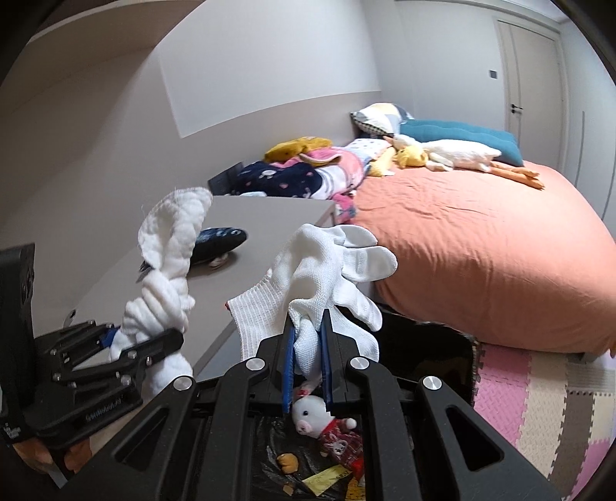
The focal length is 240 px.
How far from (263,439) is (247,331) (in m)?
0.403

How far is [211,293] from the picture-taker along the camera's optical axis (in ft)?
1.144

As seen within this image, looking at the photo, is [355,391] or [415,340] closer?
[355,391]

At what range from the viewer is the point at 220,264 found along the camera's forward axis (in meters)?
0.396

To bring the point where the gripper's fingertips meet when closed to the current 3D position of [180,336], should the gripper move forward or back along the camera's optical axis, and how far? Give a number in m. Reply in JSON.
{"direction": "forward", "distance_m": 0.027}

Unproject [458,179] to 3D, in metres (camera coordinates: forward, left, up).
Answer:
(1.100, -0.857, 0.457)

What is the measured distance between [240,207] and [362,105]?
6.127 ft

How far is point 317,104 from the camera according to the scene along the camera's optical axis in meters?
1.204

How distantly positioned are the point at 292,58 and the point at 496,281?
1.413 meters

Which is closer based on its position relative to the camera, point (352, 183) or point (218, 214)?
point (218, 214)

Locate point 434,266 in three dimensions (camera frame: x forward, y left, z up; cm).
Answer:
(76.7, -45.2, -2.5)

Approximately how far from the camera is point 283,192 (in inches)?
26.69

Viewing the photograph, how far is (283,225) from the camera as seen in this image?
465mm

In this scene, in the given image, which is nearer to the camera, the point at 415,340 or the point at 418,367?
the point at 415,340

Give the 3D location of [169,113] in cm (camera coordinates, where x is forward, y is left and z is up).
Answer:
(54.4, 43.6, 46.1)

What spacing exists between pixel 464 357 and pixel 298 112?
49.33 inches

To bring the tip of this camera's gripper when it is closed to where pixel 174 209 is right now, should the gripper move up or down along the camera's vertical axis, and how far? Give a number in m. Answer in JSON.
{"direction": "up", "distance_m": 0.084}

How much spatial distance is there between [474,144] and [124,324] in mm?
1809

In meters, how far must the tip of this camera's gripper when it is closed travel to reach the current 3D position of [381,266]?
0.059

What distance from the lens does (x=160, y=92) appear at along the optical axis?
0.486m

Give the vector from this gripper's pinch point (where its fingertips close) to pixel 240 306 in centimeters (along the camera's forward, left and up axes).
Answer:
(2.3, 4.7, 0.5)

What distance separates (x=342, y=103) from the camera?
1.470m

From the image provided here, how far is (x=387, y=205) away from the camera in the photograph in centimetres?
100.0

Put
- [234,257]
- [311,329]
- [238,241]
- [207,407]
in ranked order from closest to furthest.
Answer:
[207,407] → [311,329] → [238,241] → [234,257]

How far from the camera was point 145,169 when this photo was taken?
0.543 m

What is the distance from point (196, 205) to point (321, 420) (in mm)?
398

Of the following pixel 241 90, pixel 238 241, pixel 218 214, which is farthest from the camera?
pixel 241 90
